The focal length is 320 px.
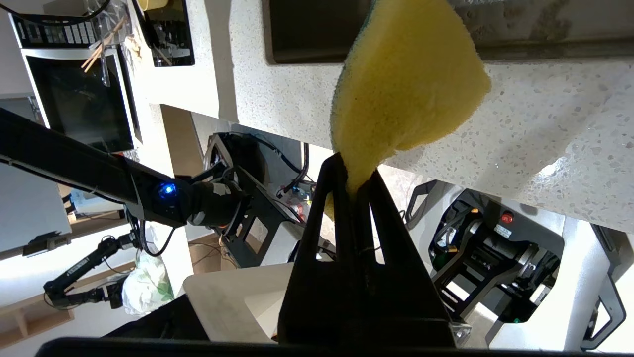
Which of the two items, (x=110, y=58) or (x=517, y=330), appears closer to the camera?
(x=517, y=330)

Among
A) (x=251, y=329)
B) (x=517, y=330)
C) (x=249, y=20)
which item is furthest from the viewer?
(x=517, y=330)

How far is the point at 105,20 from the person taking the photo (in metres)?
1.00

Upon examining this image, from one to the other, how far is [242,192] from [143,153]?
0.90 m

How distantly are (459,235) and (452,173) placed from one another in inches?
32.30

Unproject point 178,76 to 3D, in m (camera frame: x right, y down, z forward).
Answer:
(-0.337, -0.249, 0.768)

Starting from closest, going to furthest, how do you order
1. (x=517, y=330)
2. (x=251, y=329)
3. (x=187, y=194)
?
(x=251, y=329) < (x=187, y=194) < (x=517, y=330)

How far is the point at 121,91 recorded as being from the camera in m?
1.19

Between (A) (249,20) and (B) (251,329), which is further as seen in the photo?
(A) (249,20)

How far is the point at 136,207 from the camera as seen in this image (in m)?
0.50

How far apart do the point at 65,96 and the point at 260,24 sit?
3.406 feet

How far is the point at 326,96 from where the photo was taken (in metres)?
0.37

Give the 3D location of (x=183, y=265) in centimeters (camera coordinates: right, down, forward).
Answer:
(-55.4, 35.2, 131.4)

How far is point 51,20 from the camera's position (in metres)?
1.01

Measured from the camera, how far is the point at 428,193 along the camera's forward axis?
41.36 inches

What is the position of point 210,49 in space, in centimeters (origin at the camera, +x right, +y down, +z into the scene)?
(-19.9, -24.2, 59.3)

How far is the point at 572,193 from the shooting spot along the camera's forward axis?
0.21 meters

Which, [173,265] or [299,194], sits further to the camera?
[299,194]

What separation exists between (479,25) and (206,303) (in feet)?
1.48

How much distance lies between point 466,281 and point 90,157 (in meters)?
0.94

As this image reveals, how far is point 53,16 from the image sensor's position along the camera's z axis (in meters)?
1.01

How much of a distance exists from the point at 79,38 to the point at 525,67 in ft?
4.30

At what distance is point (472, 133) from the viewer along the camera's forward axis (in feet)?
0.83
